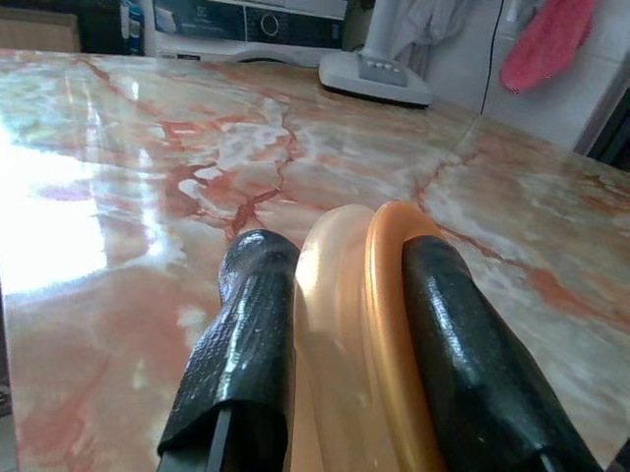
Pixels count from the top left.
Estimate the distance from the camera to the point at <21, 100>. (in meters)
Approx. 0.429 metres
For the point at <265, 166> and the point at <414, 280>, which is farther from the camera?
The point at <265, 166>
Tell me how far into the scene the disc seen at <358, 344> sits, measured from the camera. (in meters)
Approx. 0.073 metres
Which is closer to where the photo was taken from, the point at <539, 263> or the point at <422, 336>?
The point at <422, 336>
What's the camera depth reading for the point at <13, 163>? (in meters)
Approx. 0.317 metres
